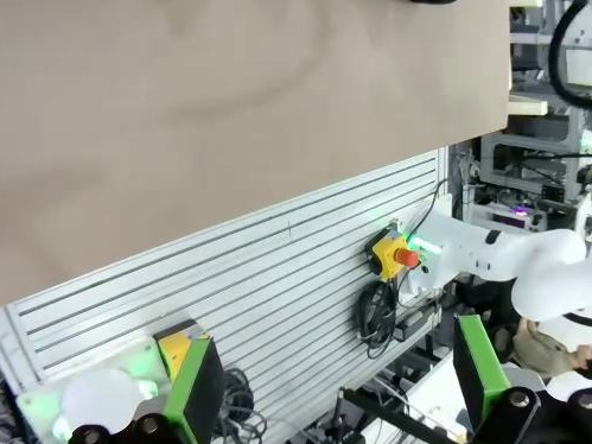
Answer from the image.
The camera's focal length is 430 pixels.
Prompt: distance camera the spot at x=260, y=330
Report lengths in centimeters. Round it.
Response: 78 cm

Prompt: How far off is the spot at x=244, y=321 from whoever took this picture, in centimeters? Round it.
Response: 75 cm

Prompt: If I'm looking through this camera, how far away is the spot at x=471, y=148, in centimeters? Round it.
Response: 267 cm

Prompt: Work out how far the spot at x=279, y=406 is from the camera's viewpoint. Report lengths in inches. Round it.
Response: 34 in

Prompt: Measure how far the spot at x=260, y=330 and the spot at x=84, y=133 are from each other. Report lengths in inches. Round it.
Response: 20 in

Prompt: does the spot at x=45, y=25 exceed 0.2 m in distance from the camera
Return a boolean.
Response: True

